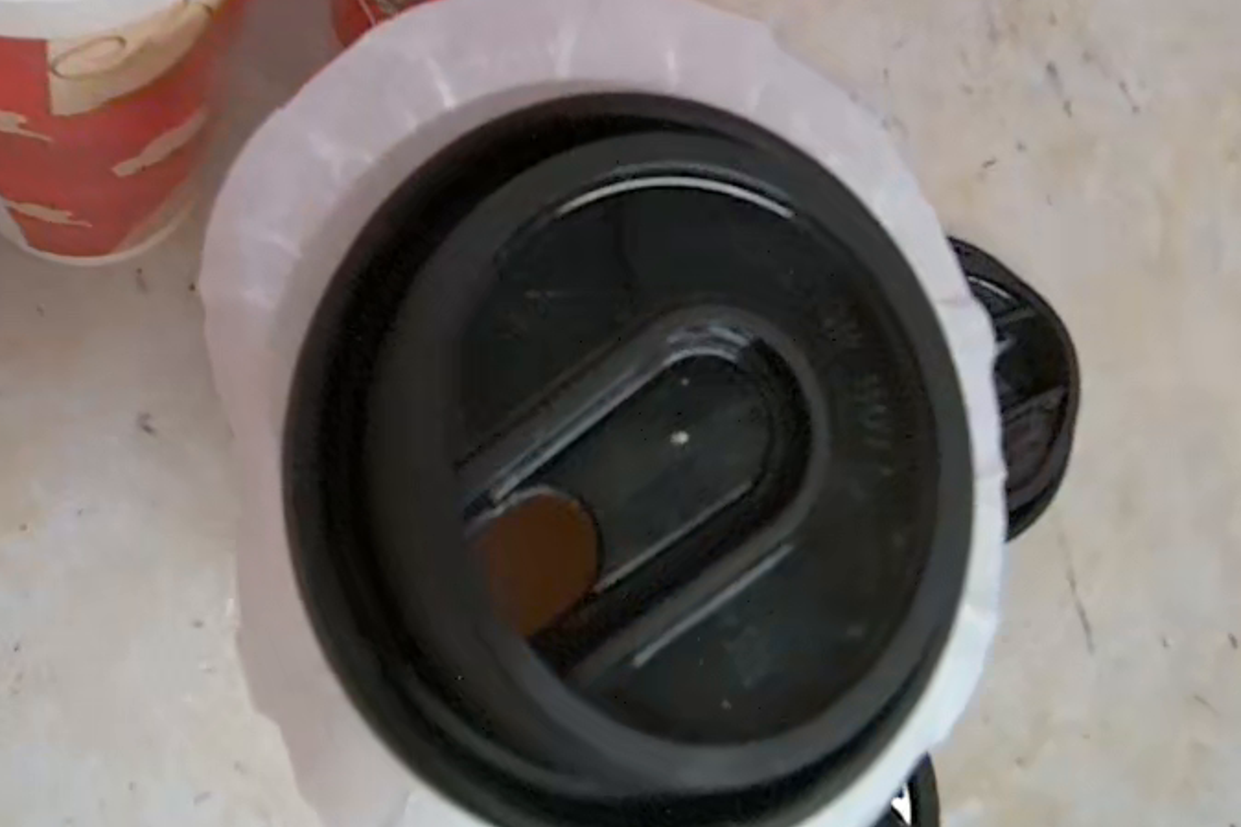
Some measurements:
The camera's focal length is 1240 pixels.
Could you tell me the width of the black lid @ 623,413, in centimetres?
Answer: 8.4 cm
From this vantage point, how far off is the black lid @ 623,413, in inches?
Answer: 5.8 in
